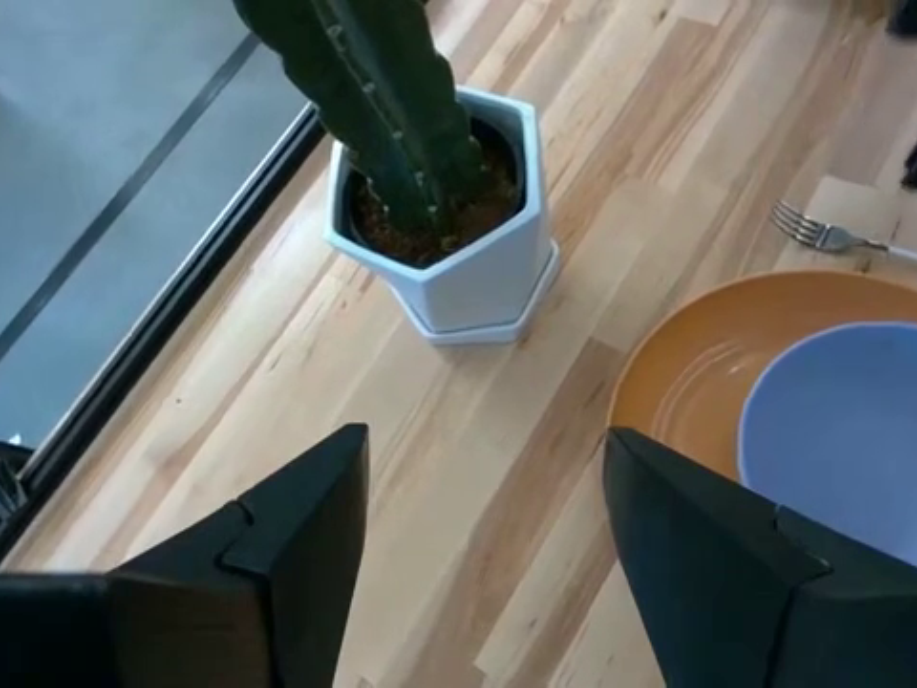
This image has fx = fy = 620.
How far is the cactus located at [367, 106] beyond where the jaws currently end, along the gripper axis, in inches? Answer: 7.9
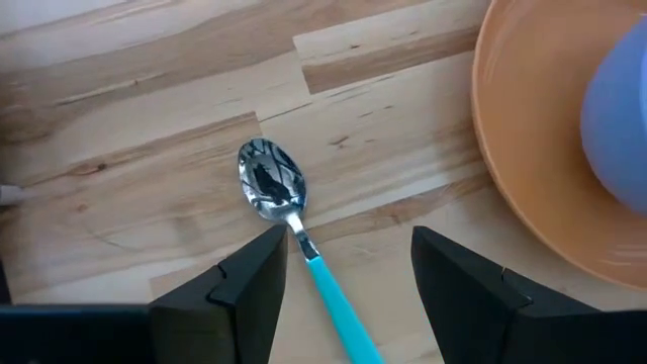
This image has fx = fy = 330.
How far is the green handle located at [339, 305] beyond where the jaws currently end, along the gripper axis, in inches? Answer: 3.0
